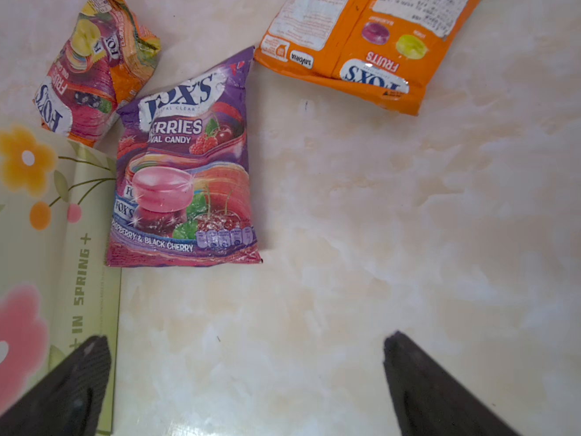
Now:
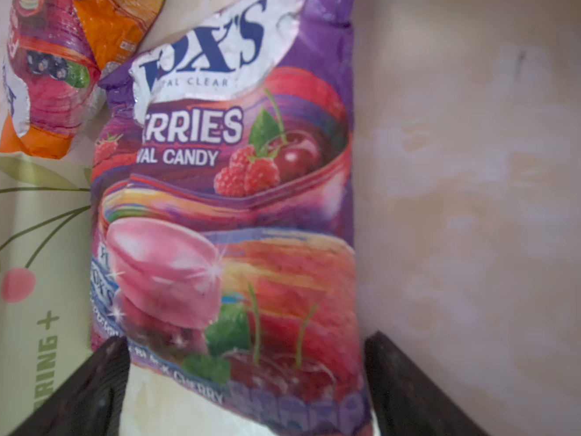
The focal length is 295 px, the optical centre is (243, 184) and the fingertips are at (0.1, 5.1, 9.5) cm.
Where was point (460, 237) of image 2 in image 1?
[290, 170]
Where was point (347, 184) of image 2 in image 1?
[244, 146]
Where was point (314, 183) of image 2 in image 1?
[231, 144]
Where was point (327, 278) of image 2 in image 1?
[236, 179]
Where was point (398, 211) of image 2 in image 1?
[269, 164]
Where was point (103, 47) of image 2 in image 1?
[121, 92]
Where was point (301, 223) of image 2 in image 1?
[226, 158]
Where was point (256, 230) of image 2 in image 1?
[208, 165]
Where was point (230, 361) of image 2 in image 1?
[197, 220]
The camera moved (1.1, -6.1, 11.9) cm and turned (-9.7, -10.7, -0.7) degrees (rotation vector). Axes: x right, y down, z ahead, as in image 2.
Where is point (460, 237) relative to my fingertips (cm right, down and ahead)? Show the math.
Same point in image 1: (290, 170)
Lens distortion: small
Corrected for the turn = (290, 170) rotated by (9.7, 10.7, 0.7) degrees = (351, 118)
Shift in y = 118 - 237 = -119 px
Pixels from centre = 118 - 184 = -66 px
Depth = (focal length · move down - pixels from centre · move ahead) / shift = (295 · (-6.1) - (-66) · 11.9) / (-119) = (-1799.5 - (-785.4)) / (-119) = -1014.1 / (-119) = 8.5 cm
Right of the camera = (x - centre x) · depth / focal length = (460 - 243) · 8.5 / 295 = 6.3 cm
Down from the camera = (y - centre y) · depth / focal length = (237 - 184) · 8.5 / 295 = 1.5 cm
From the fingertips = (right, down, depth) - fingertips = (6.3, 1.5, 8.5) - (0.1, 5.1, 9.5) = (6.2, -3.6, -1.0) cm
If I closed now, would that point be between the fingertips? no
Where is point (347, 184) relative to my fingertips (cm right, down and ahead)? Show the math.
Same point in image 1: (244, 146)
Lens distortion: small
Corrected for the turn = (244, 146) rotated by (9.7, 10.7, 0.7) degrees = (302, 93)
Shift in y = 93 - 184 = -91 px
Pixels from centre = 93 - 184 = -91 px
Depth = (focal length · move down - pixels from centre · move ahead) / shift = (295 · (-6.1) - (-91) · 11.9) / (-91) = (-1799.5 - (-1082.9)) / (-91) = -716.6 / (-91) = 7.9 cm
Right of the camera = (x - centre x) · depth / focal length = (347 - 243) · 7.9 / 295 = 2.8 cm
Down from the camera = (y - centre y) · depth / focal length = (184 - 184) · 7.9 / 295 = 0.0 cm
From the fingertips = (right, down, depth) - fingertips = (2.8, 0.0, 7.9) - (0.1, 5.1, 9.5) = (2.7, -5.1, -1.6) cm
If I closed now, would that point be between the fingertips? no
